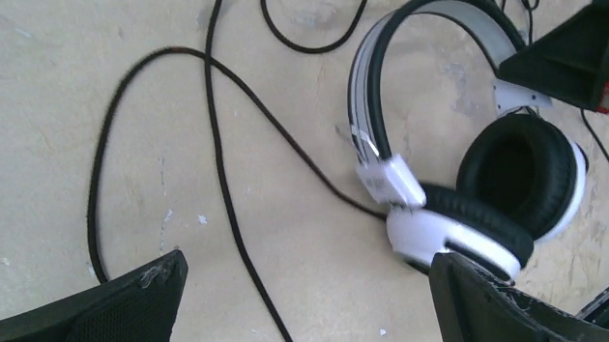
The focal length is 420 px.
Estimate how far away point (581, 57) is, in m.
0.26
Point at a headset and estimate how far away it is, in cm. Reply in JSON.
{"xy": [510, 206], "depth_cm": 29.9}
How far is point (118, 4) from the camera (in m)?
0.28
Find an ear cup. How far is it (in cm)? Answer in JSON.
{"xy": [518, 165], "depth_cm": 30.2}
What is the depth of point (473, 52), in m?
0.43
